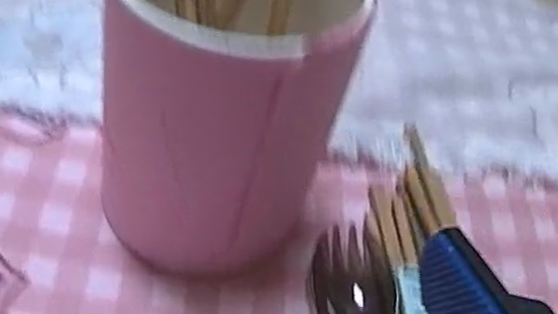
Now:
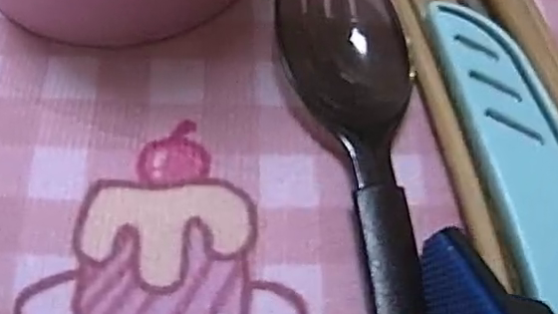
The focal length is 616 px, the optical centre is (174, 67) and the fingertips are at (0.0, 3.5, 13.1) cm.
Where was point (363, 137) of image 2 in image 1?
out of view
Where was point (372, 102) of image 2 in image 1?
out of view
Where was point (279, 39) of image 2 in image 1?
[308, 286]
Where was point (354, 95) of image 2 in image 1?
out of view
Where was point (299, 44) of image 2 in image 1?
[322, 289]
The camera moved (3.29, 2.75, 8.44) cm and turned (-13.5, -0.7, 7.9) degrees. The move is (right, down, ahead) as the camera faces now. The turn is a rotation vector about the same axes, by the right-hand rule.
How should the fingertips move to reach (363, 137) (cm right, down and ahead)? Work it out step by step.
Same point in image 1: out of view, so can't triangulate
Depth by eye: about 12.6 cm
Right of the camera: about 4.0 cm
Down from the camera: about 1.5 cm
Offset = (right, down, depth) - fingertips = (4.0, 1.5, 12.6) - (0.0, 3.5, 13.1) = (4.0, -2.0, -0.5) cm
Between the fingers? no
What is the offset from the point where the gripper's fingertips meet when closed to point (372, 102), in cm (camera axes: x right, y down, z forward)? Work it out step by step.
Same point in image 1: out of view, so can't triangulate
Depth by eye: about 12.7 cm
Right of the camera = (x - centre x) * depth / focal length = (372 - 174) * 12.7 / 616 = 4.1 cm
Down from the camera = (y - centre y) * depth / focal length = (102 - 67) * 12.7 / 616 = 0.7 cm
Offset = (right, down, depth) - fingertips = (4.1, 0.7, 12.7) - (0.0, 3.5, 13.1) = (4.1, -2.8, -0.4) cm
Between the fingers? no
